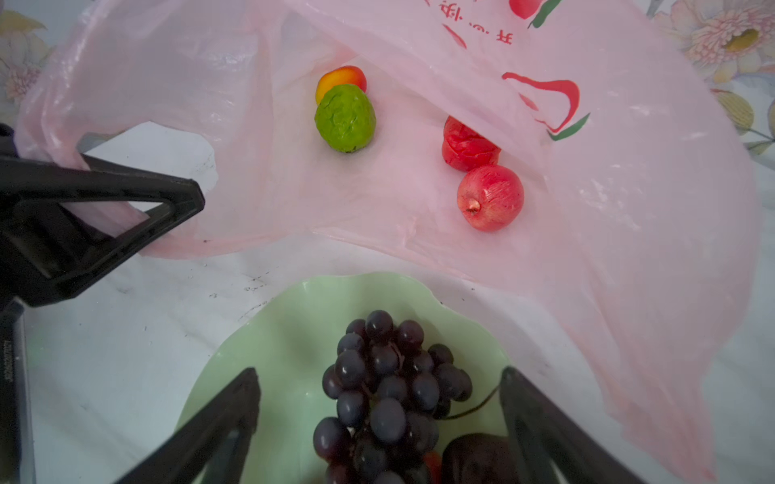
### Which of the red-yellow fruit at pixel [341, 78] or the red apple leaves more empty space between itself and the bottom of the image?
(a) the red-yellow fruit
(b) the red apple
a

### Tapping the bumpy green fruit at pixel [345, 117] on its left side as the camera sees it: will that move the bumpy green fruit at pixel [345, 117] away from the red apple?
(a) yes
(b) no
b

### If the bumpy green fruit at pixel [345, 117] is nudged a bit to the left in the camera view, does the horizontal gap between it and the crinkled red fruit at pixel [467, 144] shrink?
(a) no
(b) yes
a

### If the red-yellow fruit at pixel [341, 78] were in the middle of the frame, which direction, right or left, would the camera turn to put the crinkled red fruit at pixel [467, 144] there instead?
(a) right
(b) left
a

### Cutting a taut straight cable from the camera to each object, which object, the red-yellow fruit at pixel [341, 78] or the red apple, gets the shorter cable?
(a) the red apple
(b) the red-yellow fruit
a

### Considering only the red-yellow fruit at pixel [341, 78] and the red apple, is the red-yellow fruit at pixel [341, 78] in the foreground or the background?
(a) the foreground
(b) the background
b

